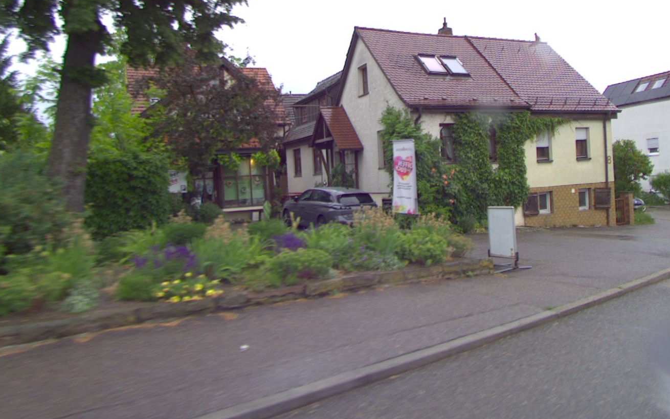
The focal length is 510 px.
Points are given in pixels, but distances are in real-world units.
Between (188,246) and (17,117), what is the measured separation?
298 inches

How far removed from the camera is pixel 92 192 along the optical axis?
1180 cm

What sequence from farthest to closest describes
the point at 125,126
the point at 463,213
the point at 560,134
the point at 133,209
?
the point at 560,134 → the point at 463,213 → the point at 125,126 → the point at 133,209

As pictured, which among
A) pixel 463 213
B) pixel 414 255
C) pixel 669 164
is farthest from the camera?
pixel 669 164

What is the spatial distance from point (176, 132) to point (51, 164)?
5.70 metres

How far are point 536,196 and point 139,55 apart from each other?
1435 cm

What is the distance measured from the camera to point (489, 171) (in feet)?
55.6

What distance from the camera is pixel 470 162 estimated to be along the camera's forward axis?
1669 centimetres

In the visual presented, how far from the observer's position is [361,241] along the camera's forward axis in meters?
7.72

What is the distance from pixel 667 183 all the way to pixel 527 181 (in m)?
24.1

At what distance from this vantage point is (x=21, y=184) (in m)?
6.64

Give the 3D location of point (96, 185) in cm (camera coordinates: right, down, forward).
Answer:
(-544, -54, 1178)

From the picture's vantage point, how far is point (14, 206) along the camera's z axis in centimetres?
625

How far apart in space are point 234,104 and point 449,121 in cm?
742

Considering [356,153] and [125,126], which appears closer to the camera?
[125,126]

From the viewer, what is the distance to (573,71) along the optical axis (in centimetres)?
2062

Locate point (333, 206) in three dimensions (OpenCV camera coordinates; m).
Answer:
(-0.03, -0.08, 15.32)

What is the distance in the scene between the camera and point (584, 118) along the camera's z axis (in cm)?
1897

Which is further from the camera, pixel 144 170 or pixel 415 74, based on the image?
pixel 415 74

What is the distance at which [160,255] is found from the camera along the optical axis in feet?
19.6

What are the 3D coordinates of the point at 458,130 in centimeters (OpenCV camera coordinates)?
(412, -253, 1668)

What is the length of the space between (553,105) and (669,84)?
26.0 meters

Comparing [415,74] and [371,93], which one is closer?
[415,74]
